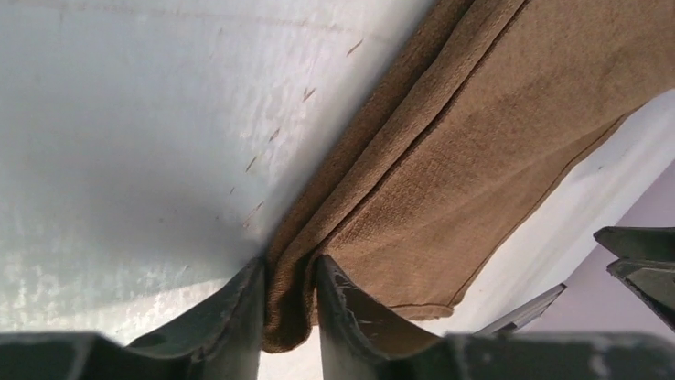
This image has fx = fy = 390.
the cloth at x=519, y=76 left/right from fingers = 4 inches right
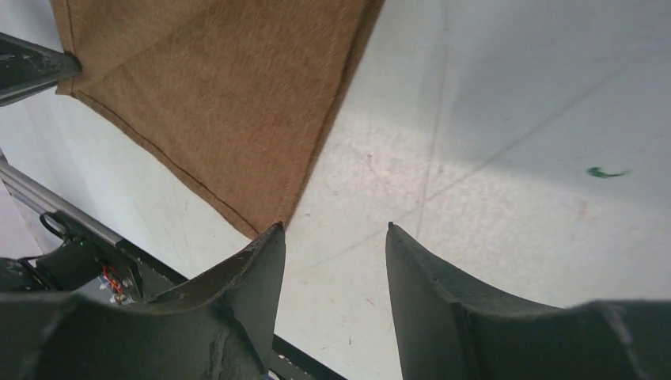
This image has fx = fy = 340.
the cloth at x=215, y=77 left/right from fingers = 3 inches left
